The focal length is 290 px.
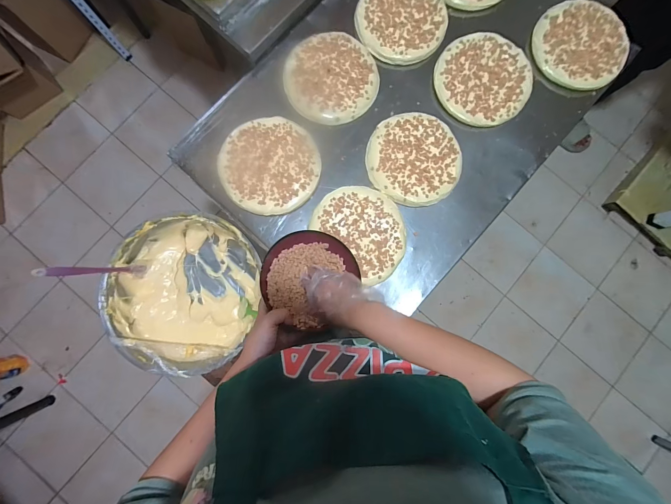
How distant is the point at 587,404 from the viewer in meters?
1.25

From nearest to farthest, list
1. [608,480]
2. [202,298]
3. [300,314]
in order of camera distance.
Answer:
[608,480] → [300,314] → [202,298]

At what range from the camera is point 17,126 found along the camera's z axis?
1.30m

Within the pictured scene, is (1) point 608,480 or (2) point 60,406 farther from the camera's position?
(2) point 60,406

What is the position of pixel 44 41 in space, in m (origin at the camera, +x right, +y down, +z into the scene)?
(-1.229, -0.889, 1.245)

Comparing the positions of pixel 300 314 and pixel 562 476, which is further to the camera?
pixel 300 314

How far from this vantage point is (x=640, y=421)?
4.186 feet

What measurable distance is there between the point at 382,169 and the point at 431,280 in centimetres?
25.0

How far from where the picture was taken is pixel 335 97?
610 millimetres

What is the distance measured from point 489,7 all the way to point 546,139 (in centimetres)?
31.0

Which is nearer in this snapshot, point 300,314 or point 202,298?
point 300,314

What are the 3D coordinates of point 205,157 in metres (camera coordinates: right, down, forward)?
(-0.270, -0.198, 0.614)

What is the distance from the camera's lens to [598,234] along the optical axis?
1324 millimetres

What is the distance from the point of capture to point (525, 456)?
8.18 inches

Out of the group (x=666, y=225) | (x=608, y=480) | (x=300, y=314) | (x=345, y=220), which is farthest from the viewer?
(x=666, y=225)

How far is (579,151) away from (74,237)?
2.29 meters

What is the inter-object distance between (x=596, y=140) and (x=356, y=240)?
1466mm

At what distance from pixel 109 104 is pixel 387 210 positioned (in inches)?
57.01

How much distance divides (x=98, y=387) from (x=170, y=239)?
94.4 cm

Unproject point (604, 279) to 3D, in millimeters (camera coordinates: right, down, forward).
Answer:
(1211, 122, 1327)

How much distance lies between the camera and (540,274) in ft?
4.28

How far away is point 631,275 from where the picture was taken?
129.9 centimetres

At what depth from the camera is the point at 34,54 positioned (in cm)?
127.8
